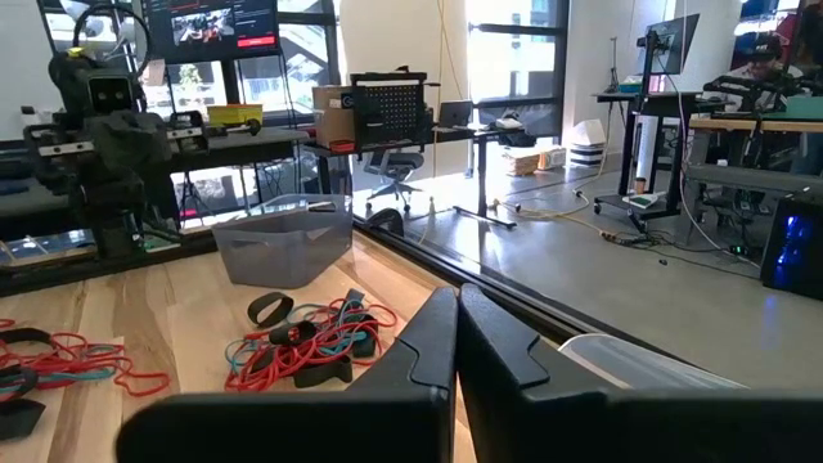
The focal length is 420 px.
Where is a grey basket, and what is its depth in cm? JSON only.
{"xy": [280, 245], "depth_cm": 52.7}
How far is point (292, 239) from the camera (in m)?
0.526
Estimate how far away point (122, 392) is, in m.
0.365
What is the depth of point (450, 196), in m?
3.938
